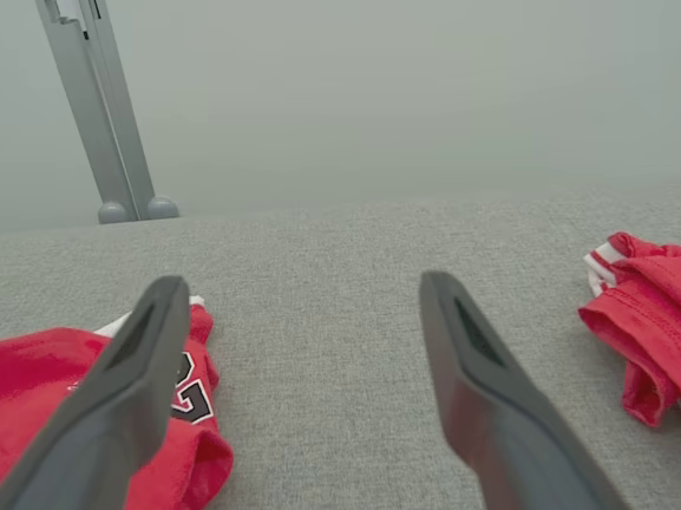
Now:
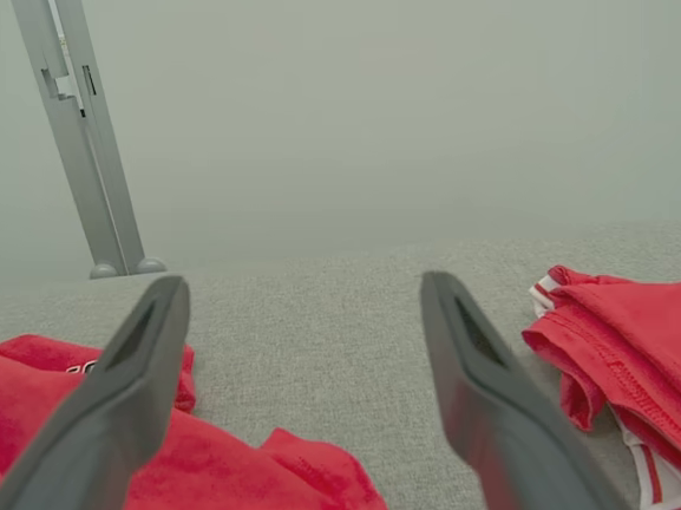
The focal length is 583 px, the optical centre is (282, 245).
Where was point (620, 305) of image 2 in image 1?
out of view
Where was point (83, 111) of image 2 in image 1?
[86, 33]
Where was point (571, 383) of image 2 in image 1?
[638, 373]
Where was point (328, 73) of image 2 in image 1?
out of view
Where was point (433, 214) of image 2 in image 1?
[461, 156]
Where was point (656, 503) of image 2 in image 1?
out of view
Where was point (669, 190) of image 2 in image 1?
out of view
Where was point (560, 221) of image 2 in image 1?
[595, 167]
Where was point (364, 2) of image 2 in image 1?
out of view
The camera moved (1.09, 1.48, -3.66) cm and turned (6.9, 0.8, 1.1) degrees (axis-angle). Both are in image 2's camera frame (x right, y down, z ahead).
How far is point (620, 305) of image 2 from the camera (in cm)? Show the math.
In image 1: out of view, so can't triangulate
Estimated depth ≈ 29.4 cm
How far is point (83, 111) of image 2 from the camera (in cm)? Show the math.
In image 1: (86, 33)
Lens distortion: small
Without the rotation = (86, 33) rotated by (-6.9, -0.8, -1.1) degrees = (81, 112)
Shift in x = 81 - 83 = -2 px, too small to triangulate
Estimated depth ≈ 72.5 cm
